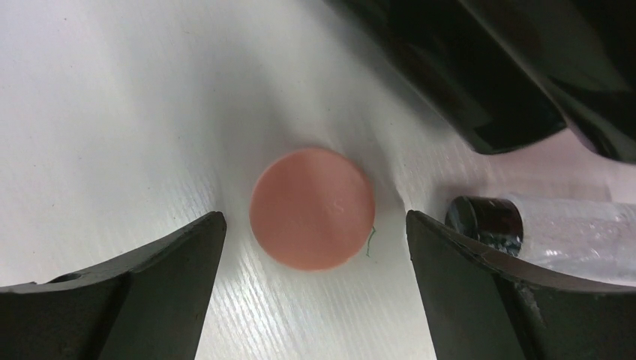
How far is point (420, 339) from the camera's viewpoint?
0.167 meters

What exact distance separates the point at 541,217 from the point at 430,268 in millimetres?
55

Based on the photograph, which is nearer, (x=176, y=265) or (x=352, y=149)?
(x=176, y=265)

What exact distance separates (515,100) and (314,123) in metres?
0.081

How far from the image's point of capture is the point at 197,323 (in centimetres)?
11.6

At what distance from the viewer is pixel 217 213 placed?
0.466 feet

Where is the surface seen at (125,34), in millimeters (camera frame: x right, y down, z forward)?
(-85, -66, 143)

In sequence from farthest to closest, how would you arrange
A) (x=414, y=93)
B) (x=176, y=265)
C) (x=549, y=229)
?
1. (x=414, y=93)
2. (x=549, y=229)
3. (x=176, y=265)

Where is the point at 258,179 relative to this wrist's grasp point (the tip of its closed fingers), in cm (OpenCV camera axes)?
(-2.6, -1.7, 0.4)

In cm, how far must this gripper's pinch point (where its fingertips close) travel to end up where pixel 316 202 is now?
1.3

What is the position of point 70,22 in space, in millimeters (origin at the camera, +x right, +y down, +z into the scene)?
(-108, -70, 142)

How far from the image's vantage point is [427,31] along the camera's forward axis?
0.330ft

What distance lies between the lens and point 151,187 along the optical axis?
0.498ft

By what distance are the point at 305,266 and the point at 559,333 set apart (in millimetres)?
100

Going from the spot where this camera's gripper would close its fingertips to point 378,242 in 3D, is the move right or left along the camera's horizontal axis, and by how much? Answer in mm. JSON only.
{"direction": "right", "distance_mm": 32}

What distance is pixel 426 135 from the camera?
6.09 inches

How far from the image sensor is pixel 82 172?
0.150 meters

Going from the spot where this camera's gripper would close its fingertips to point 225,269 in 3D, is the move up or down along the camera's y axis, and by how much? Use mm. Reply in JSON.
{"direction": "down", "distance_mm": 26}

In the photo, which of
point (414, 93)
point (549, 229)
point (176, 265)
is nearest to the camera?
point (176, 265)

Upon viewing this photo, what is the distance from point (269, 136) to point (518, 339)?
0.119m

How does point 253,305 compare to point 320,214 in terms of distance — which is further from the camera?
point 253,305

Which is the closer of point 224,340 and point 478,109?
point 478,109

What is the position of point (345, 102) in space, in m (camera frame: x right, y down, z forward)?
(0.014, -0.037, 0.151)

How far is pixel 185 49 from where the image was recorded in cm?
14.5

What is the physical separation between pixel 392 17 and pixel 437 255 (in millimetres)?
80

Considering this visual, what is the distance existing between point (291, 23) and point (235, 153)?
64mm

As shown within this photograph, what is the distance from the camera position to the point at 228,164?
0.152m
